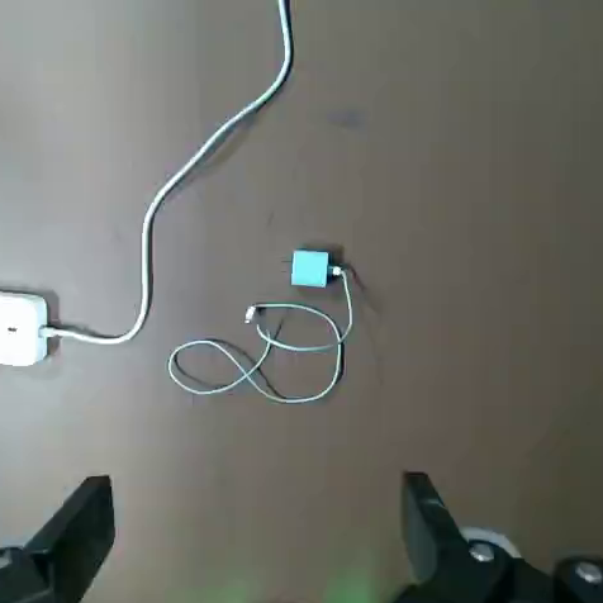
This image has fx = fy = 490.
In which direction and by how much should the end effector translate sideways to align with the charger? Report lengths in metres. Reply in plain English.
With respect to the gripper tips, the lateral displacement of the charger is 0.038 m right.
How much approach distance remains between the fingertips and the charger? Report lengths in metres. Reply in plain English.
The charger lies ahead of the gripper tips, along the gripper axis, by 0.444 m.
